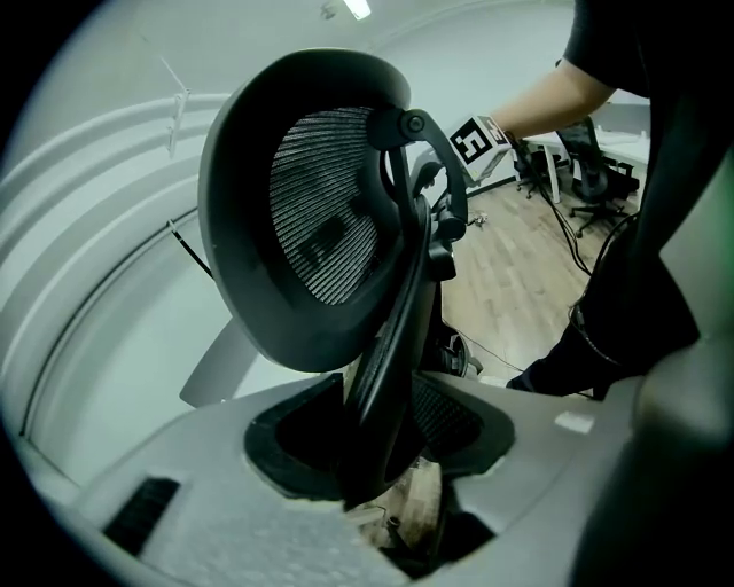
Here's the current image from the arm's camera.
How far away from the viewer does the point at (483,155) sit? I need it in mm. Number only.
186
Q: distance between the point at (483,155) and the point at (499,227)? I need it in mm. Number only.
1912
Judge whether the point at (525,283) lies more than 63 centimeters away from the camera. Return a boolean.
True
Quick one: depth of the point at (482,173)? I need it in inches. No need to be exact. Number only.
8
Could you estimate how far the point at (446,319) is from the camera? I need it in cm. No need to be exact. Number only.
124
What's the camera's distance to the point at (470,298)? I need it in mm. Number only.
1233
